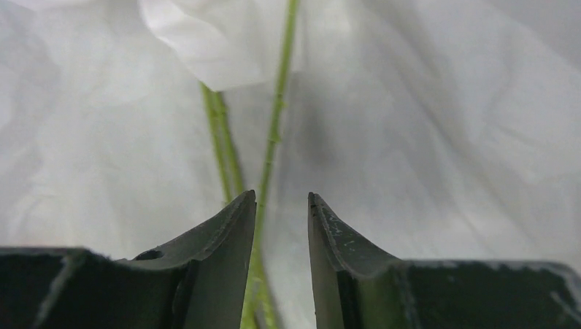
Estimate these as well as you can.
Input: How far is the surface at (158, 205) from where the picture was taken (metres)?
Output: 0.228 metres
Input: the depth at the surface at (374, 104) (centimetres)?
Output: 16.7 centimetres
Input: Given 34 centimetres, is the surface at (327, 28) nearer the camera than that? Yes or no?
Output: yes
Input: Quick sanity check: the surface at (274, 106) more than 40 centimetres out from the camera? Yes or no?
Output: no
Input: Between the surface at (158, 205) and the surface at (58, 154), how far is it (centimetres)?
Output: 11.1 centimetres
